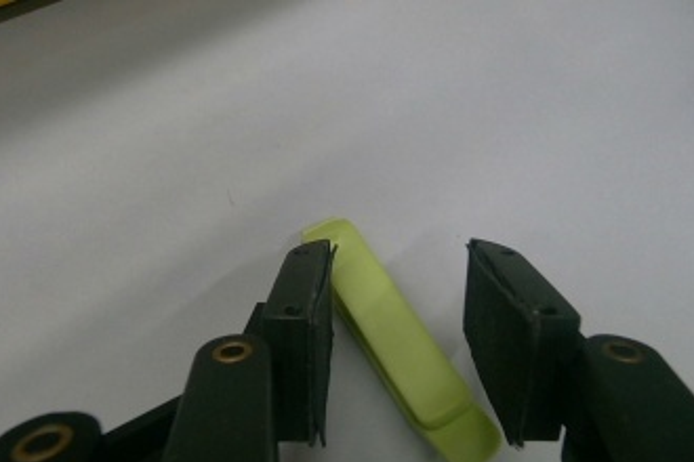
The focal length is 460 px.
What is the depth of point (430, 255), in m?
0.126
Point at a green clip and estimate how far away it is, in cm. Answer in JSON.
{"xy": [419, 374], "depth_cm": 9.9}
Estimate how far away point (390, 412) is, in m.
0.104
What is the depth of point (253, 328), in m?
0.082
